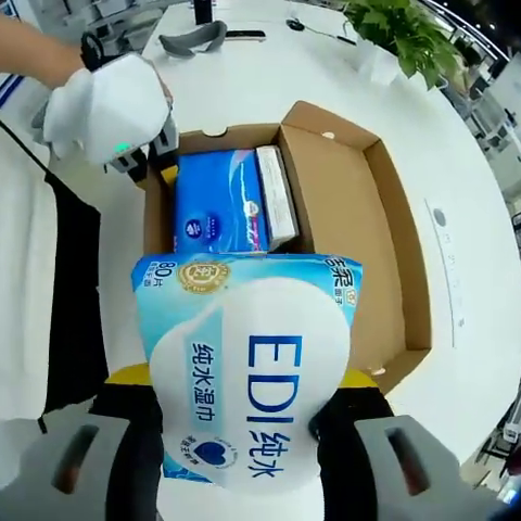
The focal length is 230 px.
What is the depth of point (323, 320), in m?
0.067
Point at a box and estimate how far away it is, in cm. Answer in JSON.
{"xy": [348, 195], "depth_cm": 23.4}
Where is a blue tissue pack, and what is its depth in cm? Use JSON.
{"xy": [218, 212], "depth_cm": 23.2}
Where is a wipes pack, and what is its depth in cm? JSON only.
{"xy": [244, 333], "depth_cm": 6.9}
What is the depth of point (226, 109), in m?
0.343
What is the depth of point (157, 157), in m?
0.217
